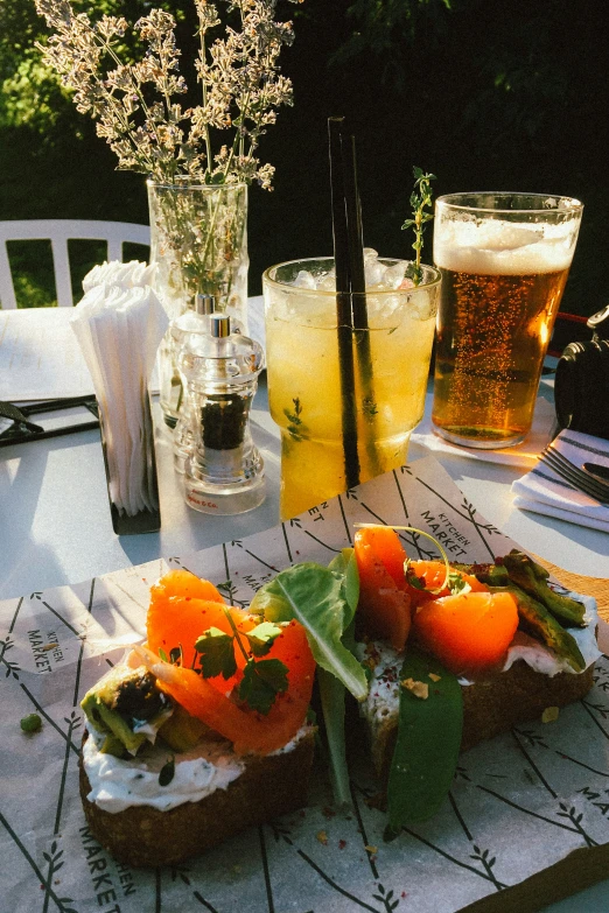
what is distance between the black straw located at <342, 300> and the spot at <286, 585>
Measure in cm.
15.0cm.
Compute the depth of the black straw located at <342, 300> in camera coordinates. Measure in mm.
592mm.
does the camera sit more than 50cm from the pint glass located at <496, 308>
Yes.
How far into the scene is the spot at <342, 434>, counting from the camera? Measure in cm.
63.0cm.
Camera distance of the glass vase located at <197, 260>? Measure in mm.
671mm.
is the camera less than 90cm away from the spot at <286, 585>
Yes.
